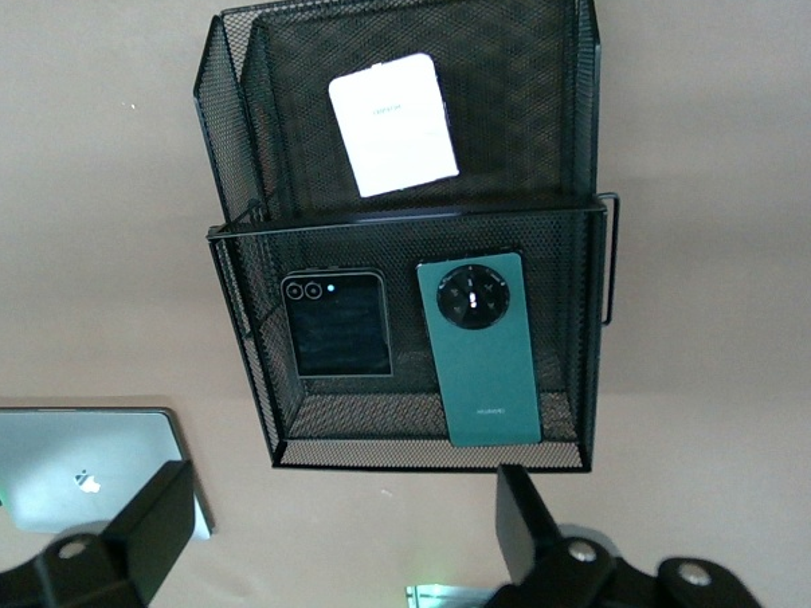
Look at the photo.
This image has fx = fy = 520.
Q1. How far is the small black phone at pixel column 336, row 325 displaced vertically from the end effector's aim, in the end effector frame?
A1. 0.4 inches up

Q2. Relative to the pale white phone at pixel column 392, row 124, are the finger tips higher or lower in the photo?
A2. lower

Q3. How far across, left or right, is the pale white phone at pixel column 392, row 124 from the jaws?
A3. 0.7 inches to the right

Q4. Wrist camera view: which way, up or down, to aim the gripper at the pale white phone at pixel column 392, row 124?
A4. up

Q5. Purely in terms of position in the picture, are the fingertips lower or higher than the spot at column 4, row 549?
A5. higher

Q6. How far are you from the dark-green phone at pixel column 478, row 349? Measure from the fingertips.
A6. 8.0 inches

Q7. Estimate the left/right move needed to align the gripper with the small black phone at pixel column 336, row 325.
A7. 0.8 inches to the left

